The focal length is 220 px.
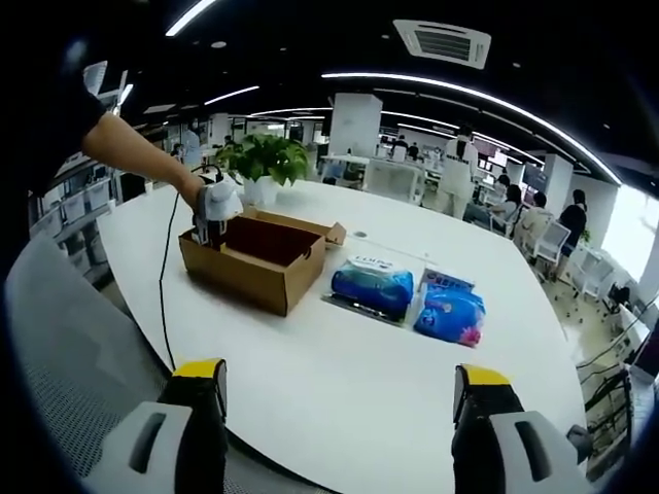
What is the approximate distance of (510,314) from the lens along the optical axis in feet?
1.322

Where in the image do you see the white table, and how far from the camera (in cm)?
(360,360), 29.6 cm

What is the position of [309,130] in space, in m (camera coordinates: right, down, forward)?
(-0.856, -3.699, 5.131)

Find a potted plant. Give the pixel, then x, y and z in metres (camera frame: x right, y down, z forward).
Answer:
(263,160), at (-0.282, -0.380, 0.692)

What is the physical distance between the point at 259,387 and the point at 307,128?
6295mm

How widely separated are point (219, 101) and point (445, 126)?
20.904ft

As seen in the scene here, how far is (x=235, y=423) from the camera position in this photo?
0.610 ft

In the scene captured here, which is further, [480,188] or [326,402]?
[480,188]

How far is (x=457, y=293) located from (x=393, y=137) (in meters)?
6.224

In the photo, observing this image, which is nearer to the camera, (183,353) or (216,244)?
(183,353)

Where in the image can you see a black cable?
[163,300]

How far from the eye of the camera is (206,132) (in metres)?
4.527

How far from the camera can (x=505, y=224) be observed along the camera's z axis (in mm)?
2290

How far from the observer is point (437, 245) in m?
0.679

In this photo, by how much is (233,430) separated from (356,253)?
1.571 feet

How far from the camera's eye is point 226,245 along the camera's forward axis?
524 millimetres

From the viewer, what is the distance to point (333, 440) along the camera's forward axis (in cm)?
18.9

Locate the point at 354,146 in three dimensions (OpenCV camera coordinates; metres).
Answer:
(0.360, -2.991, 4.944)

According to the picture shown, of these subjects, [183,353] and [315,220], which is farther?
[315,220]

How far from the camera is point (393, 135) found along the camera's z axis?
524.0 cm
